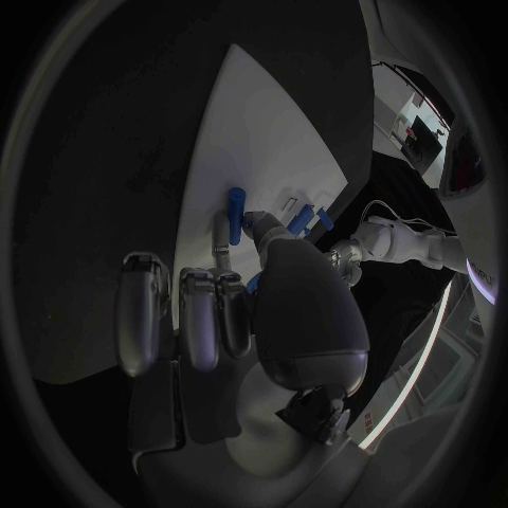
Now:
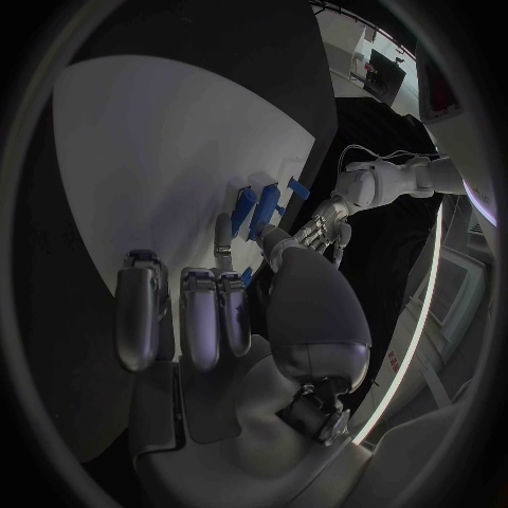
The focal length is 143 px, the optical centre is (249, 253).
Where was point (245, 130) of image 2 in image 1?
[303, 155]
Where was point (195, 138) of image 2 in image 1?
[276, 145]
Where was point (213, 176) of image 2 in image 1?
[274, 178]
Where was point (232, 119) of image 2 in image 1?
[299, 144]
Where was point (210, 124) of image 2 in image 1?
[287, 141]
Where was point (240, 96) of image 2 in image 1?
[309, 131]
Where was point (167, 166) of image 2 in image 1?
[254, 155]
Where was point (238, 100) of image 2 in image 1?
[307, 132]
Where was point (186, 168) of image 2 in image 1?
[263, 163]
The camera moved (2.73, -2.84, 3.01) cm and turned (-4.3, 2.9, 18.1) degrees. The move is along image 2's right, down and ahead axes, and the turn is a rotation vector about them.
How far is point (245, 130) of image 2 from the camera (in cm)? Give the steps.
Same point in image 1: (303, 155)
Lens distortion: too large to triangulate
Estimated depth ≈ 11.1 cm
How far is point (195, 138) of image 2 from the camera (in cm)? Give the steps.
Same point in image 1: (276, 145)
Lens distortion: too large to triangulate
Estimated depth ≈ 7.8 cm
